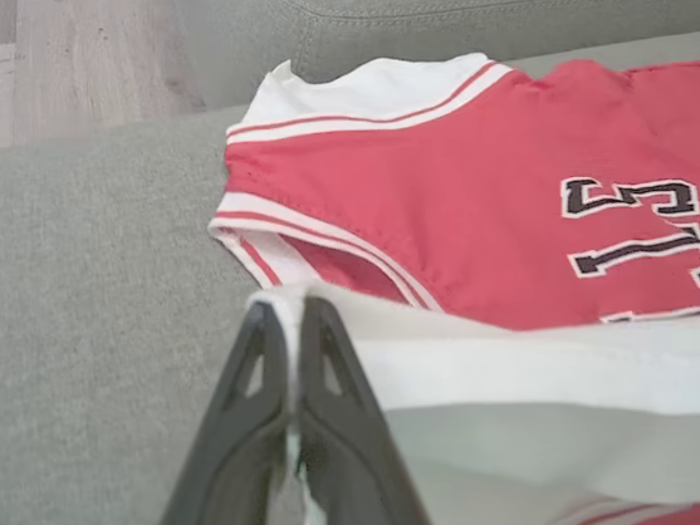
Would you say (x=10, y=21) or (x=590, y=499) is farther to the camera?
(x=10, y=21)

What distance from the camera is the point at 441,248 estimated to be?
250 millimetres

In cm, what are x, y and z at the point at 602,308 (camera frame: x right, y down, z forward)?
(9.2, 1.7, 23.4)

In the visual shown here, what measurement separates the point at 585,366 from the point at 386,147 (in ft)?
0.644

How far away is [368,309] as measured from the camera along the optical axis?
0.374 feet

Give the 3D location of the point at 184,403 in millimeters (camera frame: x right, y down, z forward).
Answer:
(-55, 47, 199)

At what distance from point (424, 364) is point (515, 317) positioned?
127 millimetres

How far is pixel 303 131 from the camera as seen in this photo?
0.294 meters

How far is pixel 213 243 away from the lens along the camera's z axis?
0.249 metres

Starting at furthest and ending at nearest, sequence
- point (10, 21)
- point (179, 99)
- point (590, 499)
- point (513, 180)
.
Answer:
point (10, 21), point (179, 99), point (513, 180), point (590, 499)

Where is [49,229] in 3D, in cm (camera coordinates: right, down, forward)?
(-12.9, -1.5, 25.2)

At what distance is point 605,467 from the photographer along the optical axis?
12.1 centimetres

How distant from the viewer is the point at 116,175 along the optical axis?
0.929 ft

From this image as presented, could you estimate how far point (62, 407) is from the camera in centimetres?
19.4

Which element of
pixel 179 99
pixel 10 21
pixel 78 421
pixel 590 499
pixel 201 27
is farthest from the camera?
pixel 10 21

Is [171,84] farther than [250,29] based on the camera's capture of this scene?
Yes

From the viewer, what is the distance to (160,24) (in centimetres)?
104.4

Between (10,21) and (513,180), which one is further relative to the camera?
(10,21)

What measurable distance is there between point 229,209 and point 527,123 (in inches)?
6.14

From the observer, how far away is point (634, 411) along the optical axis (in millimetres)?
109

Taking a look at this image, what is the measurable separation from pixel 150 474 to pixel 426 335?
0.113m

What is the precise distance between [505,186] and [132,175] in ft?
0.563

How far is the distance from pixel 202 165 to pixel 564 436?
222 mm
